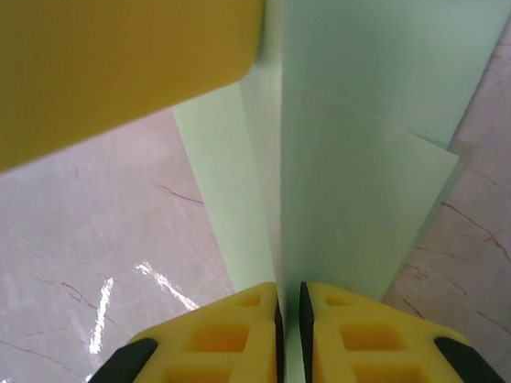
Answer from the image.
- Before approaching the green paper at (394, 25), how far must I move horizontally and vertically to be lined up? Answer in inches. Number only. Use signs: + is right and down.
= 0.8, -2.6
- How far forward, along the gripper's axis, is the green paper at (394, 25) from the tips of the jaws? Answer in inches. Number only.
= 0.5
